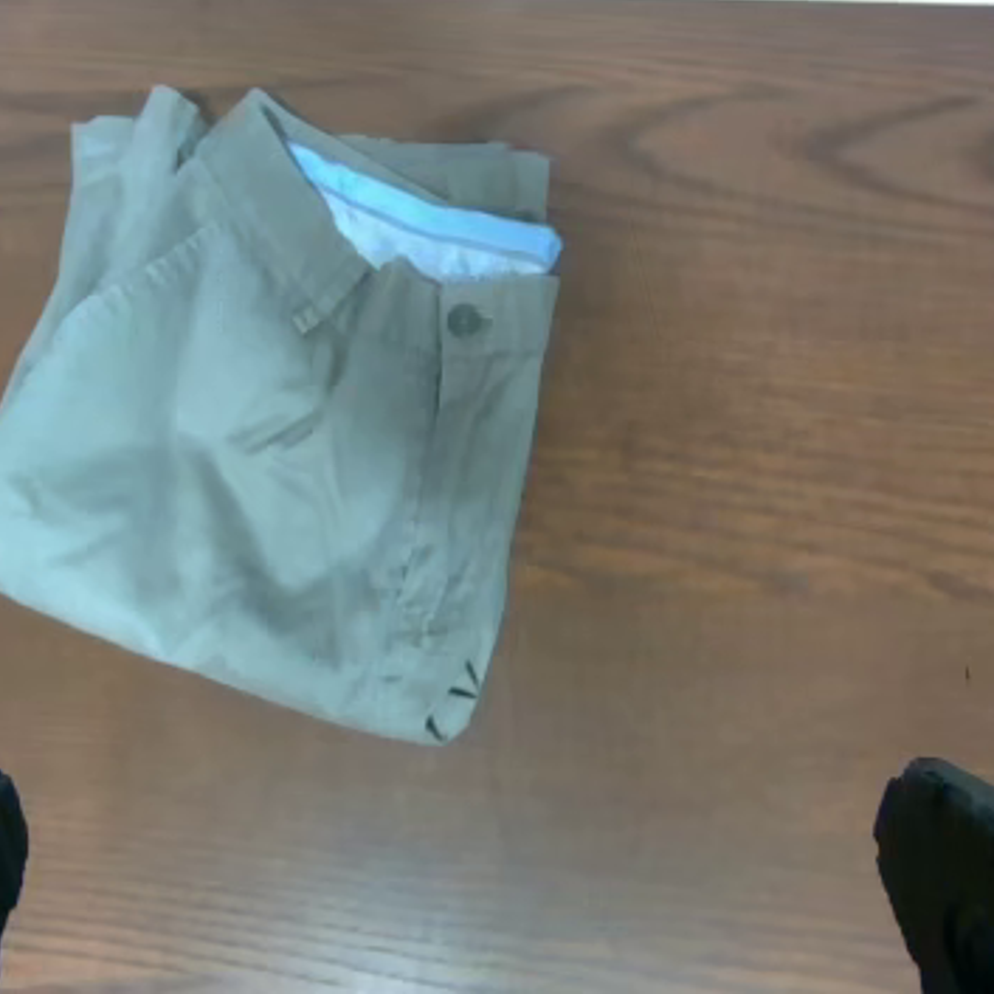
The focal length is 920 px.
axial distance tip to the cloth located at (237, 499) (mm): 314
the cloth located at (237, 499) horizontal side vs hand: left
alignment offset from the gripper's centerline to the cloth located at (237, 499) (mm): 102 left and 123 down
